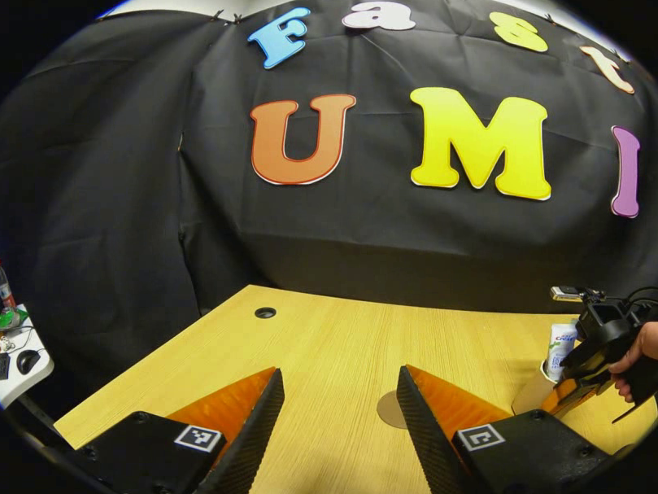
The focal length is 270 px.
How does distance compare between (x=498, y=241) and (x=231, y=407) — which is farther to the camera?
(x=498, y=241)

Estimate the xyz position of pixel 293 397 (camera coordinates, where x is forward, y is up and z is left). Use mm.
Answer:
(343, -265, 60)

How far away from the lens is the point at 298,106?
662 mm

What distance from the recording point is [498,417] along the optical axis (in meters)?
0.07

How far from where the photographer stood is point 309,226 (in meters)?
0.72

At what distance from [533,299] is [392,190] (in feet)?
1.87

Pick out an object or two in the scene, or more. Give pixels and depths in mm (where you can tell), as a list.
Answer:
- cup (533, 391): 253 mm
- toothpaste tube (561, 348)
- light wooden desk (331, 351): 483 mm
- side table (18, 358)
- coaster (391, 408): 316 mm

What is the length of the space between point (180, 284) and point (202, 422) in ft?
3.07

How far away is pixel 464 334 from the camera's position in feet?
1.76

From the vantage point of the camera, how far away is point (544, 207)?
1.638 feet

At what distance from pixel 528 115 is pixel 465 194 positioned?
332mm

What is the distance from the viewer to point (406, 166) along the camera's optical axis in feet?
2.03

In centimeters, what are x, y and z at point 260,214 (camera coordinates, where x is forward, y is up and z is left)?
(75.5, 11.1, 20.4)

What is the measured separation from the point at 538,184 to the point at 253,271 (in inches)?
35.46

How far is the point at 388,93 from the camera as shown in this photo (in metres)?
0.58

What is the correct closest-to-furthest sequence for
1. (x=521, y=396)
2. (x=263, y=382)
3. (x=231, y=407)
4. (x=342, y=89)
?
1. (x=231, y=407)
2. (x=263, y=382)
3. (x=521, y=396)
4. (x=342, y=89)

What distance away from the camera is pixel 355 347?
0.50 m

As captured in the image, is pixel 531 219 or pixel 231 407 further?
pixel 531 219
